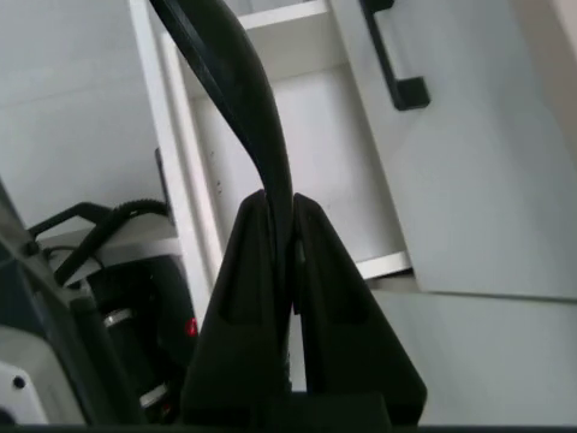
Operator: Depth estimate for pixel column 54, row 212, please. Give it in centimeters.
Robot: Roughly 91.1 cm.
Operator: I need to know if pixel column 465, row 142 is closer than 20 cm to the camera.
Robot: No.
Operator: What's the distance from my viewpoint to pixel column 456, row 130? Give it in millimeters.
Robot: Roughly 276 mm.
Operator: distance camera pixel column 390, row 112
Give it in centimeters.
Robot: Roughly 36.0 cm.
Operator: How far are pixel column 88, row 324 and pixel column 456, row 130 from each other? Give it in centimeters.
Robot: Roughly 32.5 cm.
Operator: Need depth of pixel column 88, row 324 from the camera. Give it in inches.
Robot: Roughly 12.5 in.
